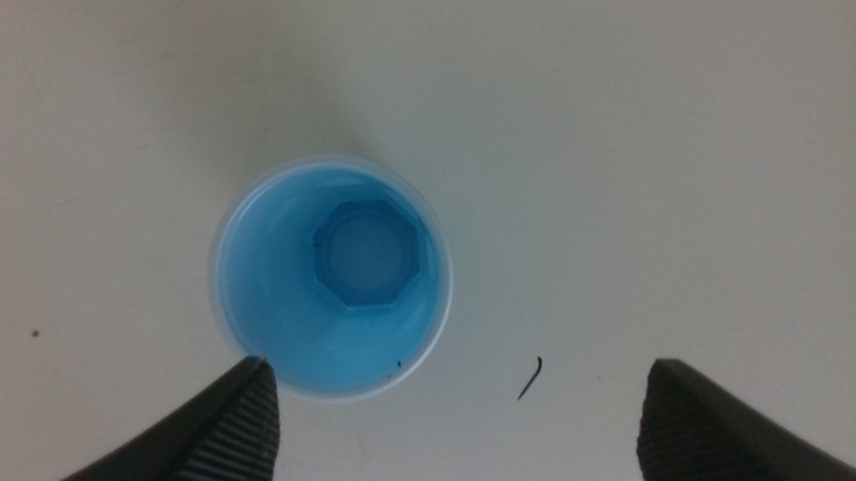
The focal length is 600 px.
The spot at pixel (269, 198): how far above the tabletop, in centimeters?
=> approximately 6.2 cm
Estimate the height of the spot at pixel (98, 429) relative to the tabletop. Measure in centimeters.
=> approximately 0.0 cm
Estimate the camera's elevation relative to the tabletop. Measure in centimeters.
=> approximately 25.1 cm
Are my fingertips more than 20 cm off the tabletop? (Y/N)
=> N
